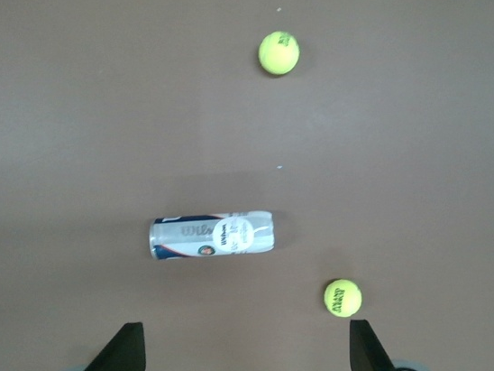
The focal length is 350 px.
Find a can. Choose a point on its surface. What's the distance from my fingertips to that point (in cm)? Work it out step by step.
Where the fingertips would meet: pixel (247, 326), depth ≈ 16.4 cm
Can: pixel (215, 234), depth ≈ 60.2 cm
Forward = object depth - fingertip depth = 60.2 - 16.4 = 43.8 cm
Right of the fingertips ≈ -8.4 cm
Down from the fingertips ≈ 0.1 cm
Distance = sqrt(forward^2 + right^2 + down^2) = sqrt(43.8^2 + (-8.4)^2 + 0.1^2) = 44.6 cm
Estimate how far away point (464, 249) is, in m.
0.701
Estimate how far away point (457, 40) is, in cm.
64.8
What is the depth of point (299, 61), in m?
0.639
